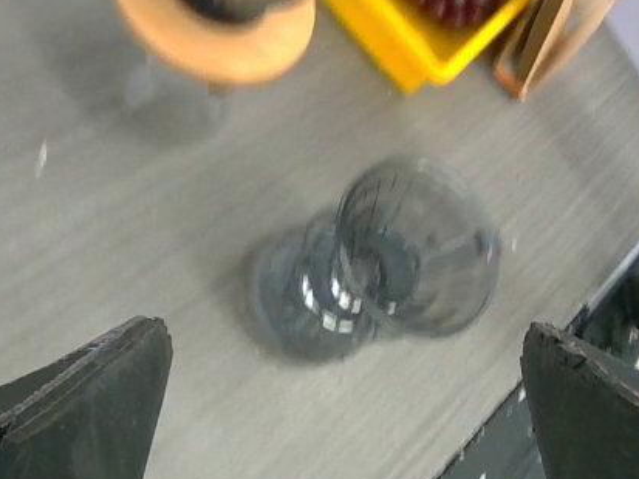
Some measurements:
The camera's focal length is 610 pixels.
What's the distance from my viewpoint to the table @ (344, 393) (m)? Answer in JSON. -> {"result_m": 0.475}
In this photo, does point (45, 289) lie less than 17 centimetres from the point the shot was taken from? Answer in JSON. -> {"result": false}
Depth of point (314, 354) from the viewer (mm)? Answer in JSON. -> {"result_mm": 455}
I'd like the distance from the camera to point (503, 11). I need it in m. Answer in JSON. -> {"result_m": 0.580}
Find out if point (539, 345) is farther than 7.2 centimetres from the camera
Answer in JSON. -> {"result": true}
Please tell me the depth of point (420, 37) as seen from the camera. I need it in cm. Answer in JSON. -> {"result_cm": 60.1}
